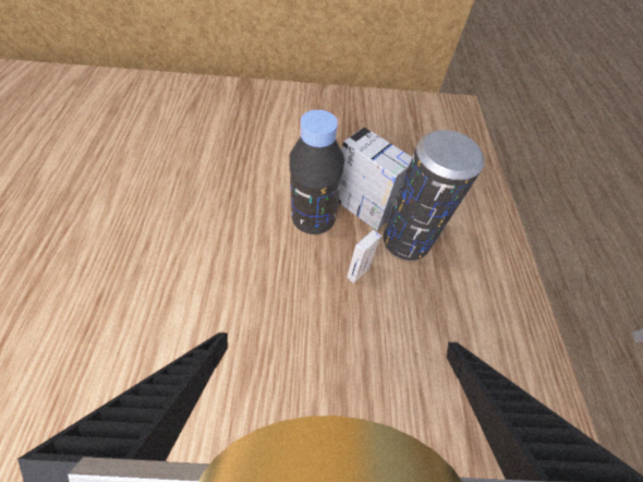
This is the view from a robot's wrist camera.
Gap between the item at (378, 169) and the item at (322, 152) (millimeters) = 9
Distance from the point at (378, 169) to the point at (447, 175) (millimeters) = 77
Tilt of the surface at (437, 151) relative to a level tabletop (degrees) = 0
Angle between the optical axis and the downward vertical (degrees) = 32
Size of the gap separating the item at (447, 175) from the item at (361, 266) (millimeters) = 30
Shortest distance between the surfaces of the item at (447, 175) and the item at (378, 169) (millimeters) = 5
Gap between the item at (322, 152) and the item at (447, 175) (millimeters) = 55
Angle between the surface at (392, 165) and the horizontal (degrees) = 0
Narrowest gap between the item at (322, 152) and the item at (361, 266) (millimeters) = 54
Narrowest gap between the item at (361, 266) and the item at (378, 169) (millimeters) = 45
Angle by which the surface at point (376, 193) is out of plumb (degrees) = 0
